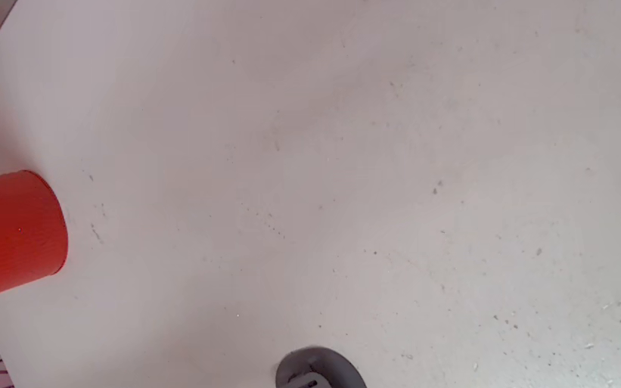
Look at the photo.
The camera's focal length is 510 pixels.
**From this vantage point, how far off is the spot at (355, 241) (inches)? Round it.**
~13 inches

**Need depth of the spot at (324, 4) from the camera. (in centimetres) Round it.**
~33 centimetres

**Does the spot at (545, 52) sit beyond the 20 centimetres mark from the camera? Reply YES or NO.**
YES

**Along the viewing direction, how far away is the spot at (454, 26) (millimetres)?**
~292 millimetres

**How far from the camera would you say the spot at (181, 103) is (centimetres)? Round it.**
~40 centimetres

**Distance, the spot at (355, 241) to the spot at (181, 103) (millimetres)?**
~173 millimetres

